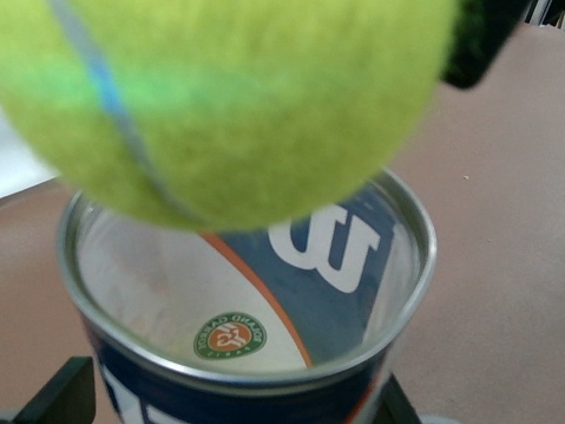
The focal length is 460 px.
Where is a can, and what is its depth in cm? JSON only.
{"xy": [243, 345], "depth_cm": 17.3}
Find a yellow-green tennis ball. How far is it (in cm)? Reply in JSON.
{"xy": [214, 77], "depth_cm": 6.7}
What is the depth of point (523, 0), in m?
0.082
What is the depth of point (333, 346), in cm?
15.7
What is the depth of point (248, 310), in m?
0.169
